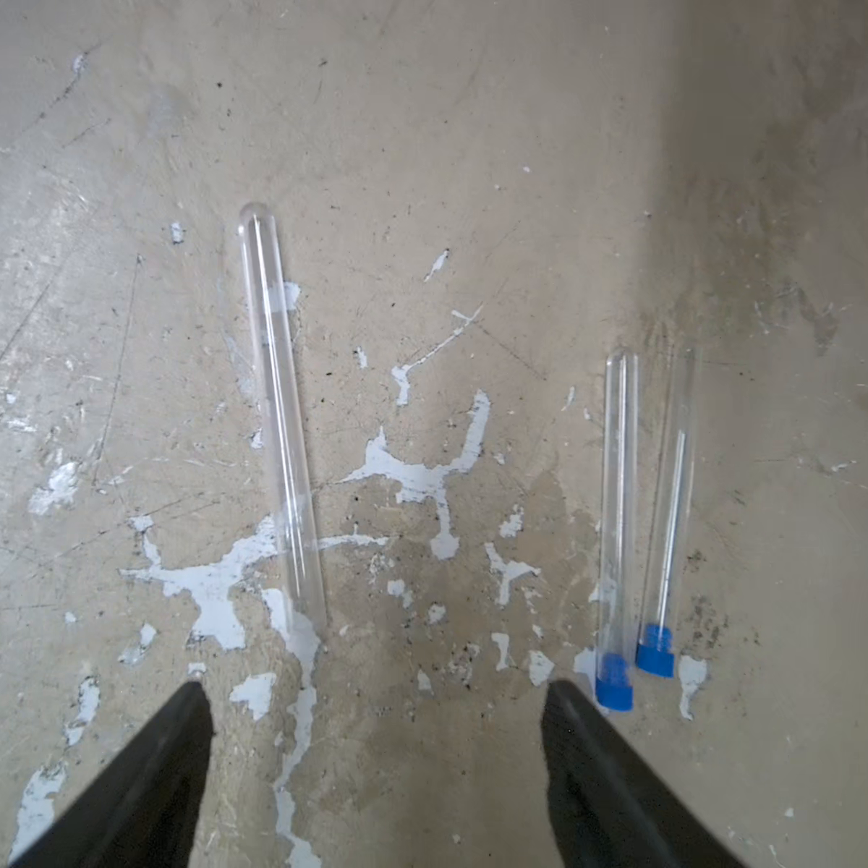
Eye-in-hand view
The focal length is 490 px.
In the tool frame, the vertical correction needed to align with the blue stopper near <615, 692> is 11.2cm down.
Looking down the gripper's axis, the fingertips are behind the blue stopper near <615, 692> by 8.9cm.
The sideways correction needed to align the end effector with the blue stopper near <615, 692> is 10.9cm right.
